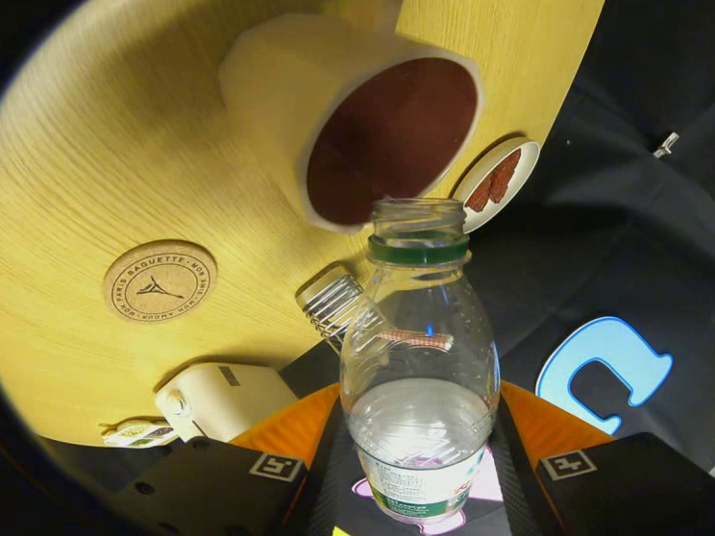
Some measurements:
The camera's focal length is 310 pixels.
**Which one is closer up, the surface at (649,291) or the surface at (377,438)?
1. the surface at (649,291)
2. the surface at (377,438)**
2

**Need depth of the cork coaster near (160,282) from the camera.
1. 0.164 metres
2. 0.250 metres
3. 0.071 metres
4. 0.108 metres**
2

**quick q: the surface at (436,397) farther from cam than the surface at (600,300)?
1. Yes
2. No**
2

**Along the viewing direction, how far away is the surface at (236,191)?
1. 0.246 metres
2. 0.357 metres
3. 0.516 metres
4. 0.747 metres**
1

